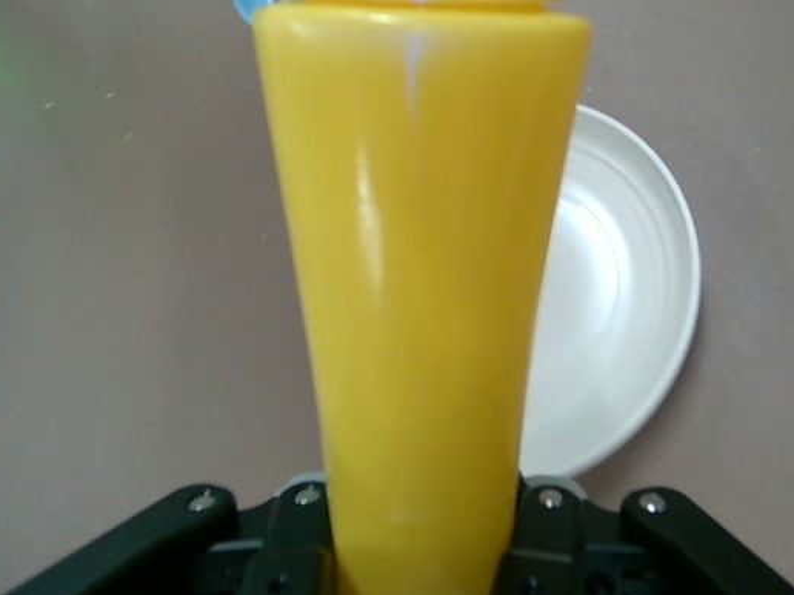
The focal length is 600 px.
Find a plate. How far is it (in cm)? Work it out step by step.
Location: (619, 306)
Endpoints: (591, 466), (646, 145)
Span in pixels = sqrt((646 - 591)^2 + (466 - 145)^2) = 326 px
Actual span ≈ 14.7 cm
Distance from the camera = focal length * actual span / span in pixels = 600 * 14.7 / 326 = 27.1 cm
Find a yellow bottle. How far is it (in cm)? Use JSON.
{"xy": [420, 73], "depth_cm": 7.1}
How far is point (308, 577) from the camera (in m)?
0.088
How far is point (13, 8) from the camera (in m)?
0.631
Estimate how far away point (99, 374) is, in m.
0.381
